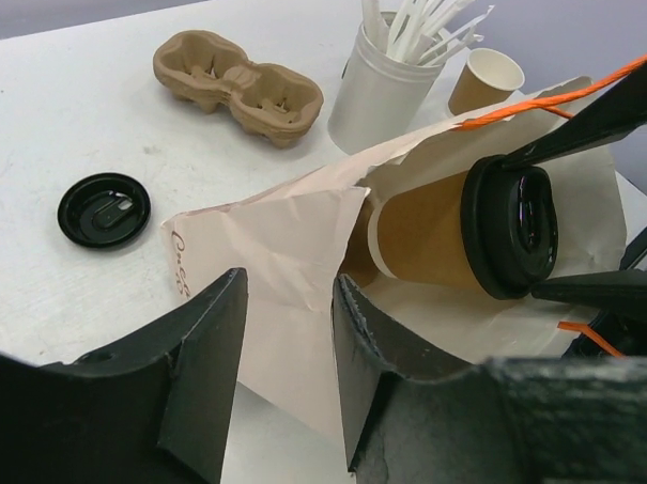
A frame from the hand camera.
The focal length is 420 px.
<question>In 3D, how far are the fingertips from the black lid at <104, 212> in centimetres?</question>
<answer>36.4</answer>
